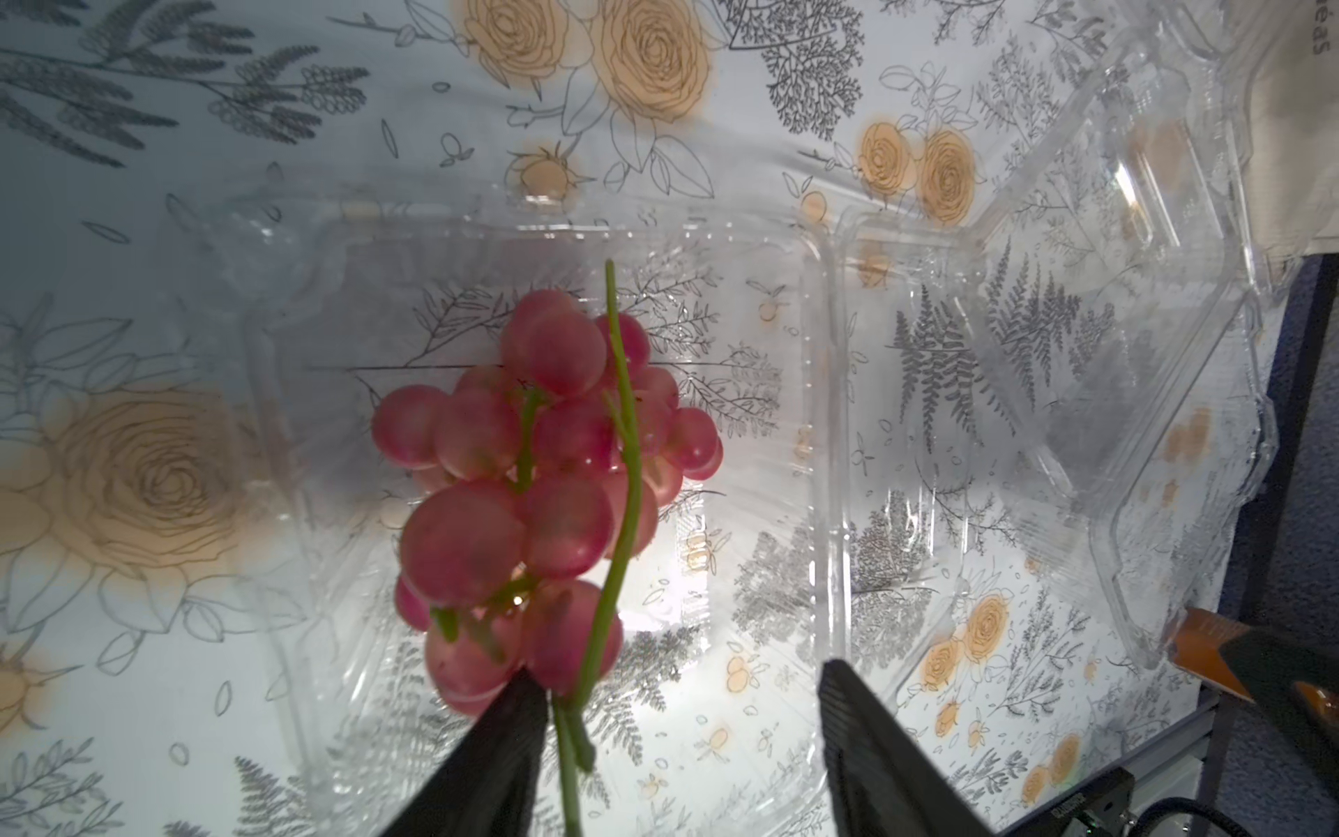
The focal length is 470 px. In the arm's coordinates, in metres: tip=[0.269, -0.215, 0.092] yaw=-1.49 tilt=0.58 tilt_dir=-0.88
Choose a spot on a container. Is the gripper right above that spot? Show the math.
Container: at (360, 291)
Spot straight below the gripper: (571, 543)
Error right in the picture: about -0.054 m
Error up in the picture: about 0.077 m
Picture right, in the arm's axes = (cos(yaw), sin(yaw)) = (cos(-1.49), sin(-1.49)) = (0.081, -0.997)
Picture up, in the arm's axes = (-sin(yaw), cos(yaw)) = (0.997, 0.081)
Move = error right * picture right + error up * picture up = -0.054 * (0.081, -0.997) + 0.077 * (0.997, 0.081) = (0.072, 0.060) m
New position = tip + move = (0.269, -0.215) + (0.072, 0.060) = (0.341, -0.155) m
Length of the move = sqrt(0.072^2 + 0.060^2) = 0.094 m
Lined up (within 0.02 m)? 0.094 >= 0.02, so no
